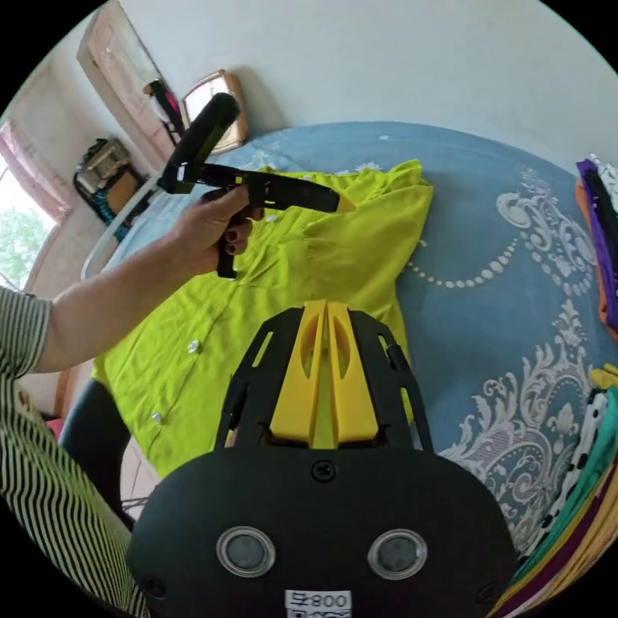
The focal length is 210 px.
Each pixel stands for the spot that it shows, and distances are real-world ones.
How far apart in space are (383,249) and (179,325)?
39.0 cm

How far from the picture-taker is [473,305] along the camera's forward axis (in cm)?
21.9

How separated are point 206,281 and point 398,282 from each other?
13.96 inches

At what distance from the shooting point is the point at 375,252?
0.896 feet

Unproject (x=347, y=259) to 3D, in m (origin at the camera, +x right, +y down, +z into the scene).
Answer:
(0.053, -0.069, 0.284)

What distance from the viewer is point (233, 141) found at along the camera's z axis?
29.15 inches

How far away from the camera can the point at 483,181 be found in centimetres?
28.9

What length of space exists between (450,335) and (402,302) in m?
0.07

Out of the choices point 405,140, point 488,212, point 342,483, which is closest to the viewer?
point 342,483

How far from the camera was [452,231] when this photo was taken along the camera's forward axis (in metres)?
0.27

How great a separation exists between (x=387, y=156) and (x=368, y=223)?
26.4 centimetres

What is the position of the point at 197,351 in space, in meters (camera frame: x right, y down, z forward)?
(-0.190, 0.071, 0.325)

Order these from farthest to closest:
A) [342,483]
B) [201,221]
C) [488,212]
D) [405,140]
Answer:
[405,140], [488,212], [201,221], [342,483]

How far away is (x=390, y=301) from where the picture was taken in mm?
241

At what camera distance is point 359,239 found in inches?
11.55

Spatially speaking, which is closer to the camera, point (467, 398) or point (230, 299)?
point (467, 398)

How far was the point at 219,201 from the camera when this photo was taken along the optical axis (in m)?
0.17

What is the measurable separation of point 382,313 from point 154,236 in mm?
806

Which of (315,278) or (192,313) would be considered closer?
(315,278)

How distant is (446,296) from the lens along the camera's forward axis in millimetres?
237

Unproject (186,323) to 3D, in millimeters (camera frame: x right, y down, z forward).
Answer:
(-234, 28, 366)

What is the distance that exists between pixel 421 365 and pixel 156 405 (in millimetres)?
432

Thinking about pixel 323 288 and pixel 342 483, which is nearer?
pixel 342 483
